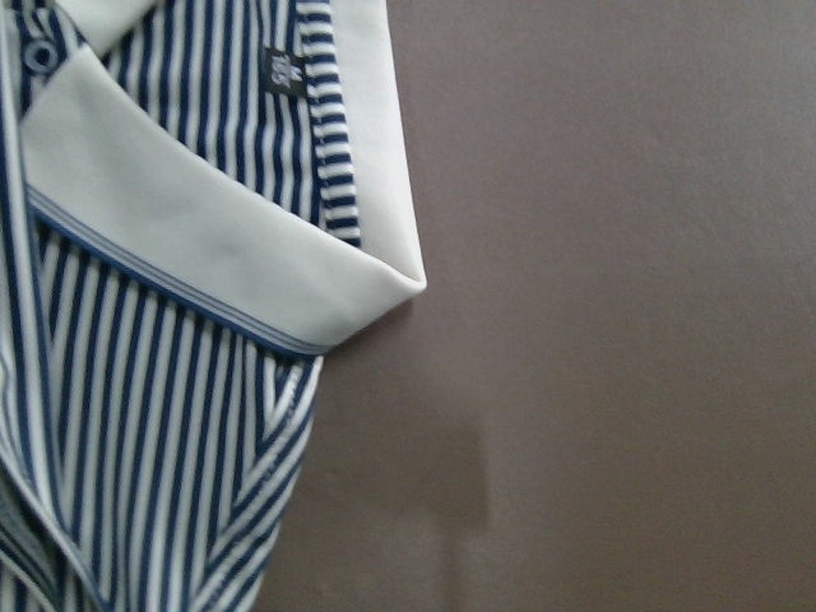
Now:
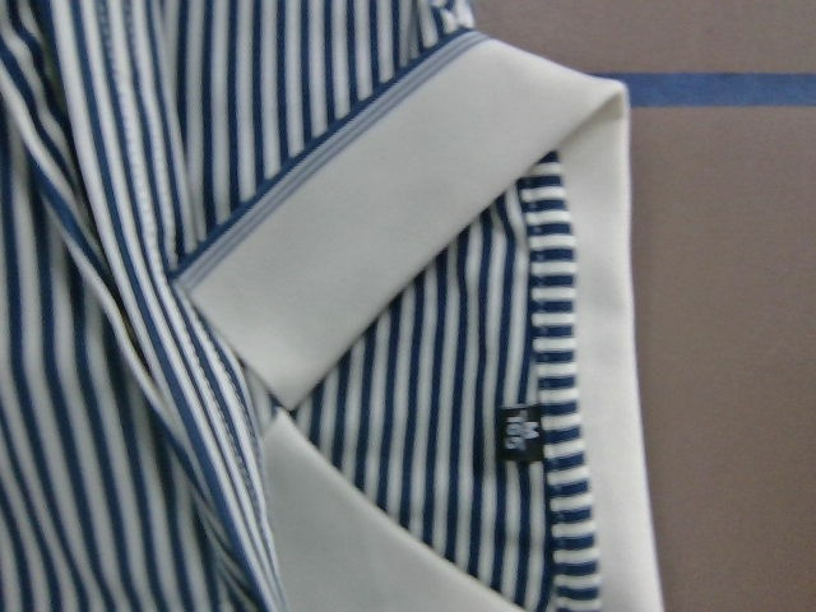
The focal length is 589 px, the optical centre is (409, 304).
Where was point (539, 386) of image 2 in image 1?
[303, 42]
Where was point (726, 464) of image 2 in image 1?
[475, 133]
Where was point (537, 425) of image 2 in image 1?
[301, 71]
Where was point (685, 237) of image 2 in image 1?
out of view
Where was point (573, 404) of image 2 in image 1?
[330, 57]
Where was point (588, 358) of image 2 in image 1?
[344, 27]
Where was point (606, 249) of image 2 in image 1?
out of view
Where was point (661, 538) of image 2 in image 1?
[421, 187]
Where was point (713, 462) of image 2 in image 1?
[464, 130]
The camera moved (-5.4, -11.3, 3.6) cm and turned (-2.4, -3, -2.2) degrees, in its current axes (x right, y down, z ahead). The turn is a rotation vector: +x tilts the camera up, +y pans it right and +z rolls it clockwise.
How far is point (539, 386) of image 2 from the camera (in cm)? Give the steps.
Same point in image 1: (303, 42)
Lens distortion: small
With the camera's turn undone = (303, 42) rotated by (2.4, 3, 2.2) degrees = (343, 11)
Shift in y = 11 - 386 = -375 px
Pixels from centre = 11 - 304 = -293 px
Depth = (focal length * move down - pixels from centre * move ahead) / shift = (589 * (-11.3) - (-293) * 3.6) / (-375) = (-6655.7 - (-1054.8)) / (-375) = -5600.9 / (-375) = 14.9 cm
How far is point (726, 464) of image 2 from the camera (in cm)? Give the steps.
Same point in image 1: (475, 133)
Lens distortion: small
With the camera's turn undone = (475, 133) rotated by (2.4, 3, 2.2) degrees = (515, 108)
Shift in y = 108 - 464 = -356 px
Pixels from centre = 108 - 304 = -196 px
Depth = (focal length * move down - pixels from centre * move ahead) / shift = (589 * (-11.3) - (-196) * 3.6) / (-356) = (-6655.7 - (-705.6)) / (-356) = -5950.1 / (-356) = 16.7 cm
